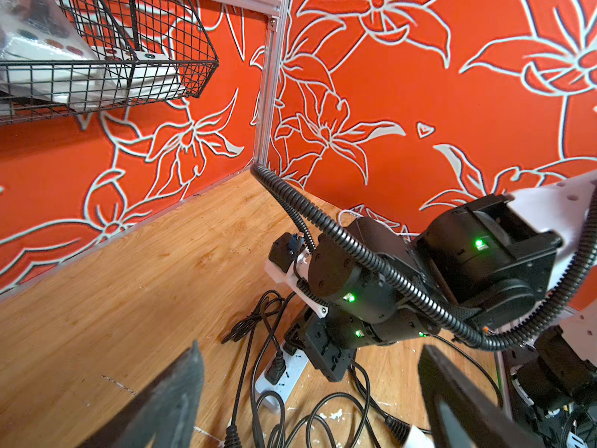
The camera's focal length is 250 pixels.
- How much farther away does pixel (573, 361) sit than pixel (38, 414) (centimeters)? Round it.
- 5 cm more distance.
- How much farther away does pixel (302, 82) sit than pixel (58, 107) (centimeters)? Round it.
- 44 cm more distance.
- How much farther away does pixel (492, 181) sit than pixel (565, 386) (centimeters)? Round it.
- 22 cm more distance.
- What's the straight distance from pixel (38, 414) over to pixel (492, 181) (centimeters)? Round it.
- I'd say 85 cm.
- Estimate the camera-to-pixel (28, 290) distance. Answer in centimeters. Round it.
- It's roughly 38 cm from the lens.
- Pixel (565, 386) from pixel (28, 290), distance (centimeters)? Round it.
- Close to 80 cm.
